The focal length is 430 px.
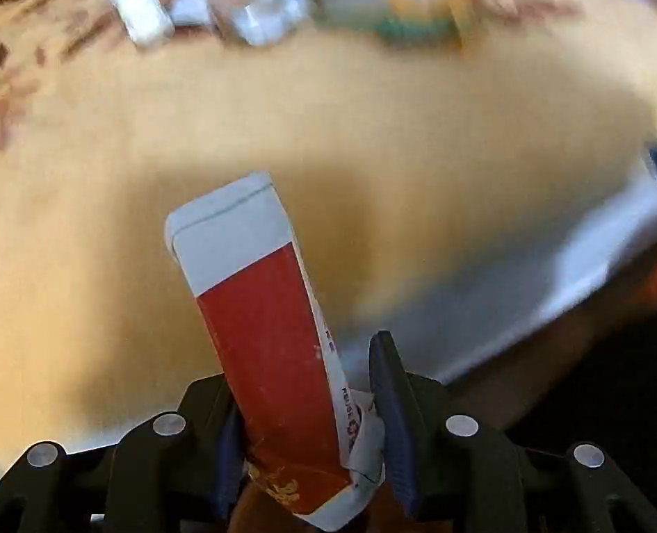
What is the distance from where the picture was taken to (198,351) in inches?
5.38

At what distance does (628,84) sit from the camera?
0.219 metres

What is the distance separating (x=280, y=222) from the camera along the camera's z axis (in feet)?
0.297

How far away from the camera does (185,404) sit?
0.280ft

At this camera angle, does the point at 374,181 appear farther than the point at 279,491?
Yes

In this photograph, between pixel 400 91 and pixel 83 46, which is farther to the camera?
pixel 83 46

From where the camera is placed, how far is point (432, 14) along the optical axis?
0.213 m

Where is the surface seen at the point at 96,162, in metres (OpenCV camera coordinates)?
(-0.105, -0.046, 0.170)

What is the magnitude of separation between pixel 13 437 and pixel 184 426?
4.28 inches

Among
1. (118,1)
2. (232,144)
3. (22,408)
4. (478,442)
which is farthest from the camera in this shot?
(118,1)

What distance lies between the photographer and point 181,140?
7.06 inches

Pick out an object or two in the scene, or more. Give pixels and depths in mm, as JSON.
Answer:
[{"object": "bed", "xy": [51, 238], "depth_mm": 144}, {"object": "red carton", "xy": [270, 342], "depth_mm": 85}]

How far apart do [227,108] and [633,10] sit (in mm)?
534

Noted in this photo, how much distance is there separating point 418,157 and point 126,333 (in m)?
0.133

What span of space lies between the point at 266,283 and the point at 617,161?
0.672ft

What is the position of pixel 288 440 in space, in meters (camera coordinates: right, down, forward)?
(-0.008, 0.036, 0.084)

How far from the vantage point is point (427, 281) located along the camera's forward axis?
0.543ft

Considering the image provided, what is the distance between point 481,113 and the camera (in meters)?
0.191
